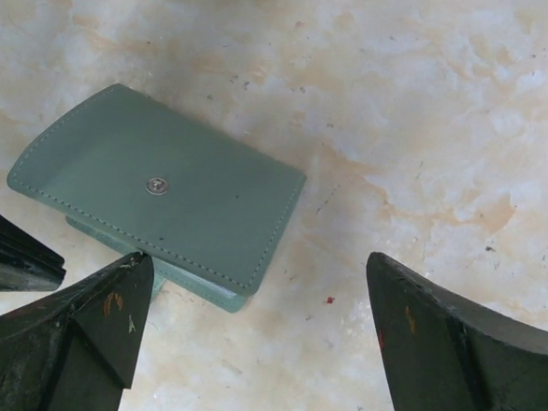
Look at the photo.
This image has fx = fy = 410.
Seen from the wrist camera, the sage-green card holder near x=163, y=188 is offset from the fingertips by 1.4 inches to the left.
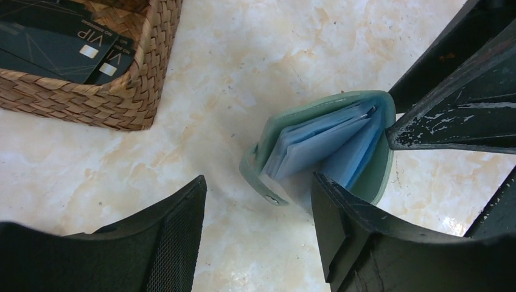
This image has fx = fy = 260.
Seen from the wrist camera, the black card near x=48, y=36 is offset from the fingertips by 6.6 inches to the left.
